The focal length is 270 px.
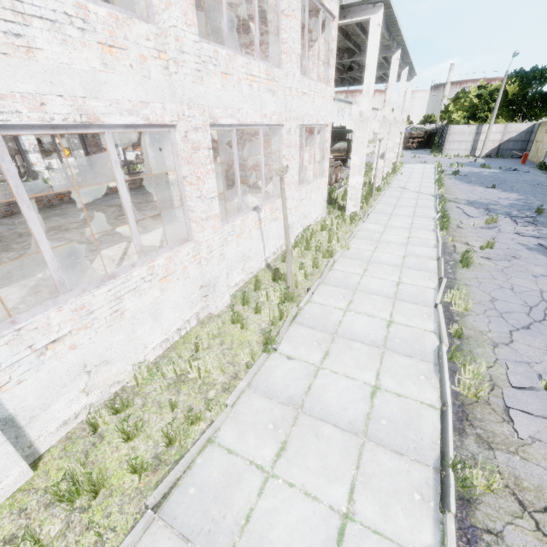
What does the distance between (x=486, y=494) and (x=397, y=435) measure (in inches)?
42.5

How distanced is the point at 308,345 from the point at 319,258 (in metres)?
4.07

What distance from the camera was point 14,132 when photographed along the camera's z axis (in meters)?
3.06

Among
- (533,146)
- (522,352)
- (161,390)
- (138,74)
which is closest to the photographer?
(138,74)

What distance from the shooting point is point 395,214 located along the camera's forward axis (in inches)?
538

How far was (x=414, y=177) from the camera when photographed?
23188mm

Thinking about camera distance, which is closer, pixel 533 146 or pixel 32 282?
pixel 32 282

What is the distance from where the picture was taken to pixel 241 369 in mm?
5137

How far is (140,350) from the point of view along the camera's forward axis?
5086 mm

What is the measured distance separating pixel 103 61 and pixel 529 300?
32.4 ft

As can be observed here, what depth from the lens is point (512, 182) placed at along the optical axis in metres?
20.1

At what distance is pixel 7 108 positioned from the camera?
9.47ft

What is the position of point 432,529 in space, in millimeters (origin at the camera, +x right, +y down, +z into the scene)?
(1763, 2846, 3041)

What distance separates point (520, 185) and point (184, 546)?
2618cm

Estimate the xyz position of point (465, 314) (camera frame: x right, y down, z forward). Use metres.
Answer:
(4.52, 0.96, 6.45)

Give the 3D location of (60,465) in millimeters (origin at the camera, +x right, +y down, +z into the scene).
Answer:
(-2912, 2620, 3734)

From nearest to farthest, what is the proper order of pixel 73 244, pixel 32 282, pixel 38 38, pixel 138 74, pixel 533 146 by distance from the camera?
1. pixel 38 38
2. pixel 138 74
3. pixel 32 282
4. pixel 73 244
5. pixel 533 146

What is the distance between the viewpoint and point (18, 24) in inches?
112

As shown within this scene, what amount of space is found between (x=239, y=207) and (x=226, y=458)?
5551 mm

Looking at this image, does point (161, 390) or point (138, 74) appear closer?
point (138, 74)

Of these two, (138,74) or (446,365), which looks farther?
(446,365)

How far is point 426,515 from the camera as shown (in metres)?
3.15

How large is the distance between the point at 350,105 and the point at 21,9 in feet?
197
